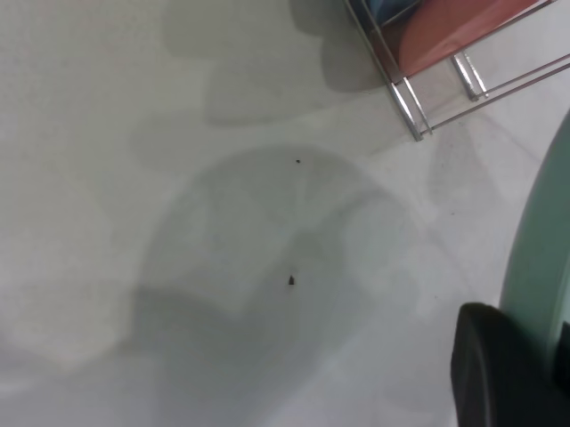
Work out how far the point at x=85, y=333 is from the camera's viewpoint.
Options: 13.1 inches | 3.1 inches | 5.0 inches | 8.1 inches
8.1 inches
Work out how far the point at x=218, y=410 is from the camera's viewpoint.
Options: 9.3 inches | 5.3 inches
9.3 inches
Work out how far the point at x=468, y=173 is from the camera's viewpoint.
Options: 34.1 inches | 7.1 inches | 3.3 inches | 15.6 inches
15.6 inches
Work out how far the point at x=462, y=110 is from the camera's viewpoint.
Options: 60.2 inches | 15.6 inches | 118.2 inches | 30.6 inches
15.6 inches
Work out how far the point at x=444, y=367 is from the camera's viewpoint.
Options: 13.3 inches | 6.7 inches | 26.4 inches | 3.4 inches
13.3 inches
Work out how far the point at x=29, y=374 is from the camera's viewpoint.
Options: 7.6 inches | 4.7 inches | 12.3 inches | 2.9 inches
7.6 inches
